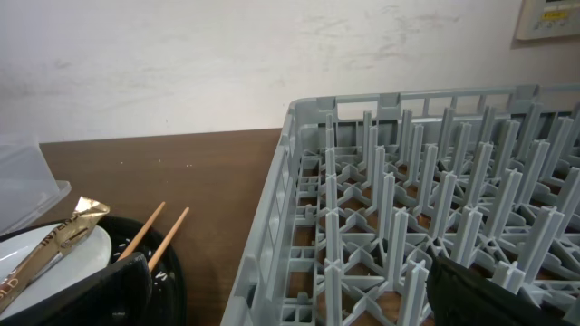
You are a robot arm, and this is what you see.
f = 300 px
Are my finger tips less than 0.7 m off from the wrapper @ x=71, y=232? Return a boolean. -> True
